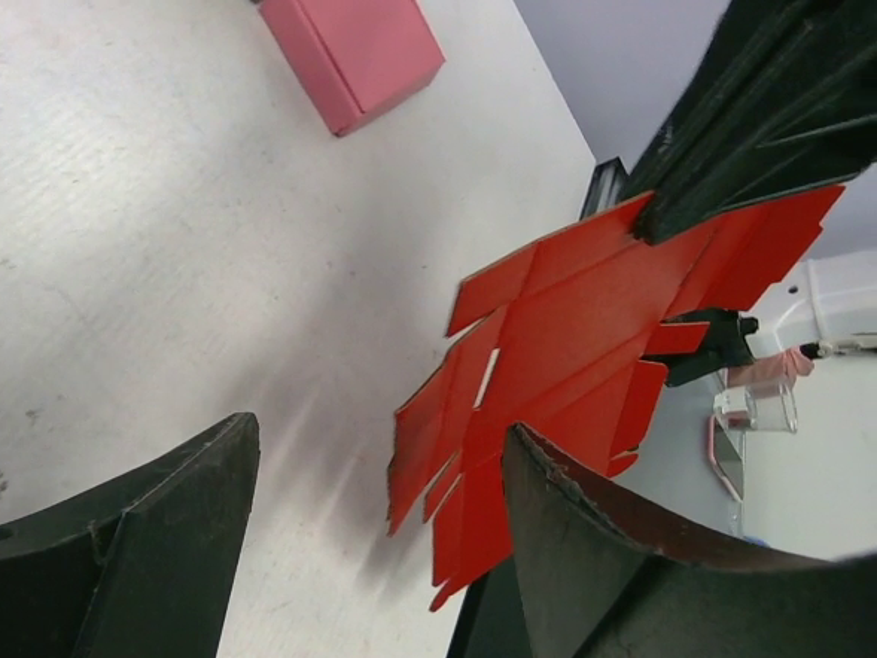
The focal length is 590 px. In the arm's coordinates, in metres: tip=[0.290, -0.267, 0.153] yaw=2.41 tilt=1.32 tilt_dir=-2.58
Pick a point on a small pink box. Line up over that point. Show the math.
Small pink box: pixel (362, 55)
Spot straight below the gripper: (140, 474)
Gap right in the picture ≈ 0.081 m
Gap up in the picture ≈ 0.258 m
Picture right, in the arm's axes = (cos(yaw), sin(yaw)) = (cos(2.41), sin(2.41)) = (-0.744, 0.668)
Picture up, in the arm's axes = (-sin(yaw), cos(yaw)) = (-0.668, -0.744)
Move = gap right · picture right + gap up · picture up = 0.081 · (-0.744, 0.668) + 0.258 · (-0.668, -0.744) = (-0.233, -0.138) m
New position = tip + move = (0.290, -0.267) + (-0.233, -0.138) = (0.057, -0.405) m
Length of the move = √((-0.233)² + (-0.138)²) = 0.271 m
Lined up already (within 0.02 m)? 0.271 ≥ 0.02, so no
